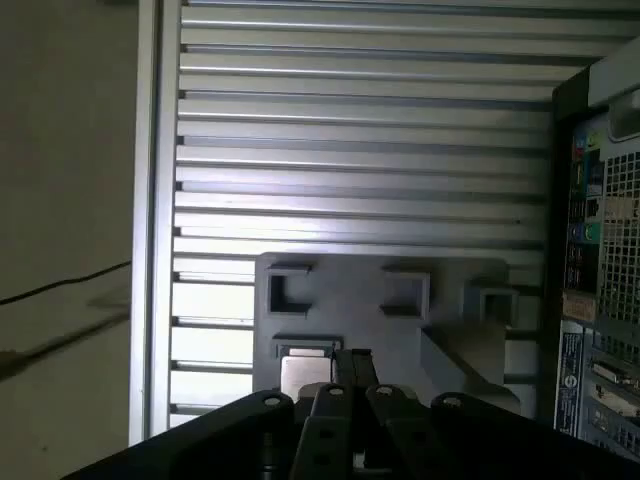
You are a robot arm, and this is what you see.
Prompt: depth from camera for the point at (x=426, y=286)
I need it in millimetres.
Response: The point at (x=426, y=286) sits about 297 mm away.

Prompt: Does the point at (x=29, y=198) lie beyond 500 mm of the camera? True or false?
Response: True

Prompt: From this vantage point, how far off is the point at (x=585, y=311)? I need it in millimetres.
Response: Looks like 294 mm.

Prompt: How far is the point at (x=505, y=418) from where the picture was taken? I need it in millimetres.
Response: Close to 101 mm.

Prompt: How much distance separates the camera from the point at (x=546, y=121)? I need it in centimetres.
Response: It's roughly 33.4 cm from the lens.

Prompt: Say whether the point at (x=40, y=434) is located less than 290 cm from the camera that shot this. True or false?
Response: True

